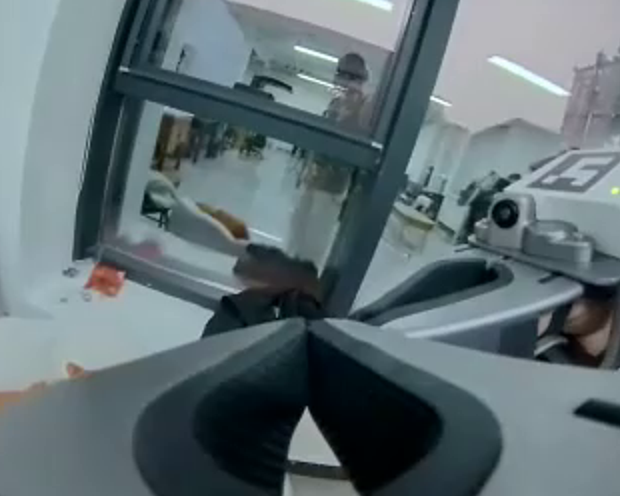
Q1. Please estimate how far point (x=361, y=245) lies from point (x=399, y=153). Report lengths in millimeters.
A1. 298 millimetres

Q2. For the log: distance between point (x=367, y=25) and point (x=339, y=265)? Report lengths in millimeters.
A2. 762 millimetres

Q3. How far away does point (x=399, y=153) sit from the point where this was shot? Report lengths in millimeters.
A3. 812 millimetres

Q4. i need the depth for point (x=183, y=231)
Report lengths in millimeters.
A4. 1156 millimetres

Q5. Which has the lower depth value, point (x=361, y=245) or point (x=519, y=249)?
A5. point (x=519, y=249)

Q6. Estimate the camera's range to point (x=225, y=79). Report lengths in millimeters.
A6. 787 millimetres

